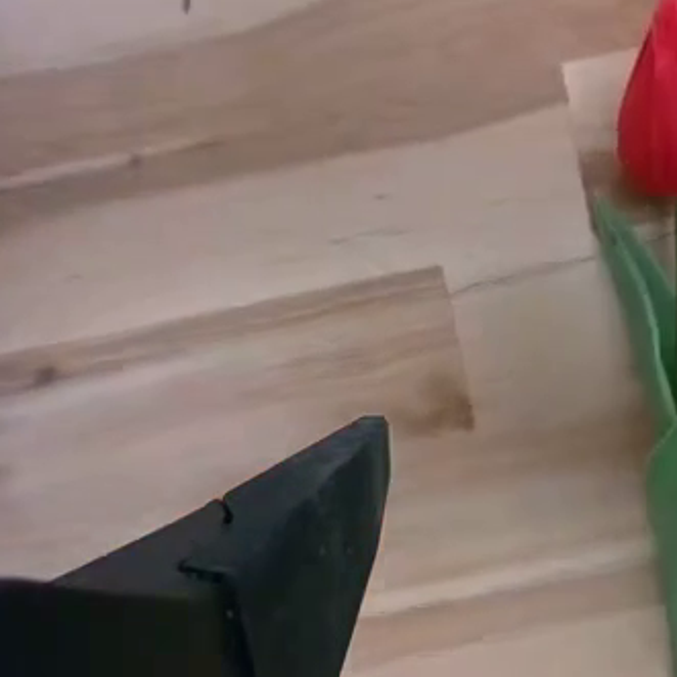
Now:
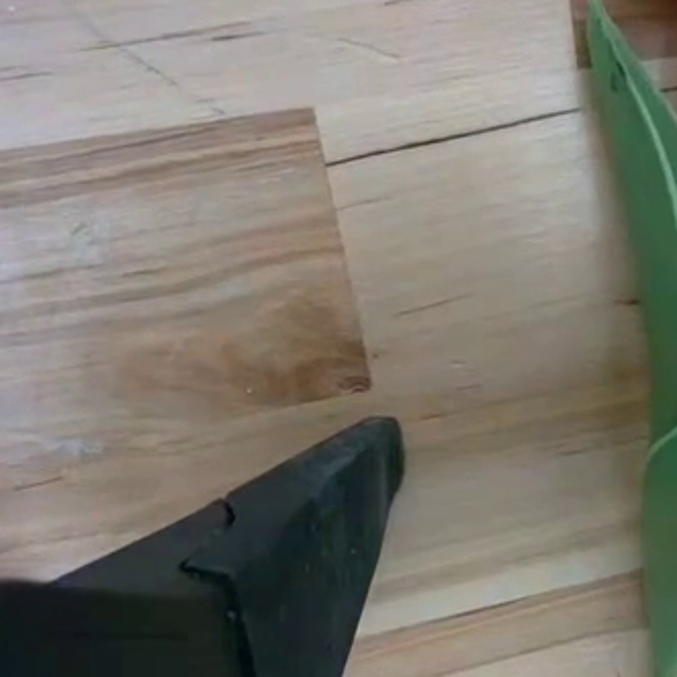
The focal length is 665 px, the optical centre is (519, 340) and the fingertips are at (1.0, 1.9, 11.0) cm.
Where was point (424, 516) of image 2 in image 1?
[505, 513]
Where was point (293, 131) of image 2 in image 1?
[431, 279]
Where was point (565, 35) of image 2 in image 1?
[585, 214]
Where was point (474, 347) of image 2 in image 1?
[538, 400]
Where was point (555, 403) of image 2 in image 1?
[594, 436]
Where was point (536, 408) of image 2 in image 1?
[582, 439]
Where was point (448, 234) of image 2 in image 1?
[520, 331]
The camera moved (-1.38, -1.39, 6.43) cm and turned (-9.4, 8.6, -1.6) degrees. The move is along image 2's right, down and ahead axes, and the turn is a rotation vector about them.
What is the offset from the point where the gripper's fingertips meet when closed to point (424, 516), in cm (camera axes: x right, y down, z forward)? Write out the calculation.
Match in image 1: (505, 513)
Lens distortion: small
Corrected for the turn = (505, 513) rotated by (9.4, -8.6, 1.6) degrees = (402, 400)
Disparity in y = 400 − 516 = -116 px
Pixels from centre = 400 − 340 = 60 px
Depth = (focal length × move down − pixels from centre × move ahead) / disparity = (665 × (-1.39) − 60 × 6.43) / (-116) = (-924.35 − 385.8) / (-116) = -1310.15 / (-116) = 11.3 cm
Right of the camera = (x − centre x) × depth / focal length = (424 − 519) × 11.3 / 665 = -1.6 cm
Down from the camera = (y − centre y) × depth / focal length = (516 − 340) × 11.3 / 665 = 3.0 cm
From the fingertips = (right, down, depth) − fingertips = (-1.6, 3.0, 11.3) − (1.0, 1.9, 11.0) = (-2.6, 1.1, 0.3) cm
Is that point where the fingertips would close? maybe
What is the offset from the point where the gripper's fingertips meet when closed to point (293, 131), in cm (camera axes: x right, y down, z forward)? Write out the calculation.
Match in image 1: (431, 279)
Lens distortion: small
Corrected for the turn = (431, 279) rotated by (9.4, -8.6, 1.6) degrees = (326, 158)
Disparity in x = 326 − 293 = 33 px
Pixels from centre = 326 − 519 = -193 px
Depth = (focal length × move right − pixels from centre × move ahead) / disparity = (665 × (-1.38) − (-193) × 6.43) / 33 = (-917.7 − (-1240.99)) / 33 = 323.29 / 33 = 9.8 cm
Right of the camera = (x − centre x) × depth / focal length = (293 − 519) × 9.8 / 665 = -3.3 cm
Down from the camera = (y − centre y) × depth / focal length = (131 − 340) × 9.8 / 665 = -3.1 cm
From the fingertips = (right, down, depth) − fingertips = (-3.3, -3.1, 9.8) − (1.0, 1.9, 11.0) = (-4.3, -5.0, -1.2) cm
Is that point where the fingertips would close? no
